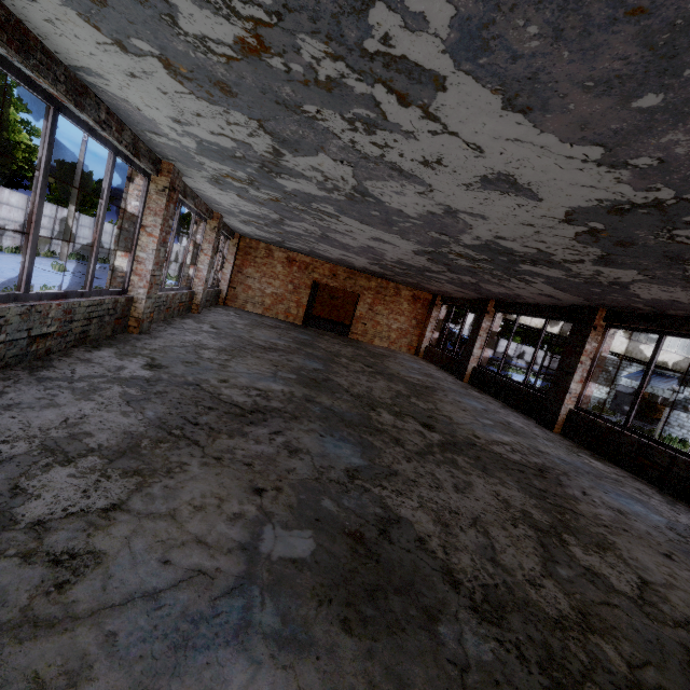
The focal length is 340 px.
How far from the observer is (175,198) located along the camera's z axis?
670cm

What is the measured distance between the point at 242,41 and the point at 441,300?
15.5 m

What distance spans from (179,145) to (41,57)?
1891 mm

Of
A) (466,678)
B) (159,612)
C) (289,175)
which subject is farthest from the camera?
(289,175)

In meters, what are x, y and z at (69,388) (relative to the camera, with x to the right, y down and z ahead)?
(-2.95, 0.47, 3.70)

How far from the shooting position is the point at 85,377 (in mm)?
4070

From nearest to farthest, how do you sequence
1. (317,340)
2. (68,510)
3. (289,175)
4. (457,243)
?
(68,510) → (289,175) → (457,243) → (317,340)

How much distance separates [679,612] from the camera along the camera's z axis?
2.86m

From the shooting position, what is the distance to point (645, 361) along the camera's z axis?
22891mm

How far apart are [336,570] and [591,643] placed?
1.75 metres

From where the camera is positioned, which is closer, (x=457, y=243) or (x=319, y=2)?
(x=319, y=2)

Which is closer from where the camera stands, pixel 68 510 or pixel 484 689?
pixel 484 689

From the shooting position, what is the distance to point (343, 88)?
8.39 feet

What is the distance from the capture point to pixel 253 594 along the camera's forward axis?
6.34ft

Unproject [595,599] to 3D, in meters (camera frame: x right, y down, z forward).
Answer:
(1.98, 2.01, 2.72)

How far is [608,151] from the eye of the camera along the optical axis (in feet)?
7.88

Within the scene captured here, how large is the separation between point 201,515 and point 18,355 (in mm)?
3223

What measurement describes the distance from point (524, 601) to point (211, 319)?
10.2 meters

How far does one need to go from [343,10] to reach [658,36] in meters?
1.50

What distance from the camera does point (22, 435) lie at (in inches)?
107

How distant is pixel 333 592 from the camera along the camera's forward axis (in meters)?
2.10

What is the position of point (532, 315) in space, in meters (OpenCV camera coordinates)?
(5.82, -0.92, 10.73)

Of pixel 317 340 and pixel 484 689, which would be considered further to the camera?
pixel 317 340
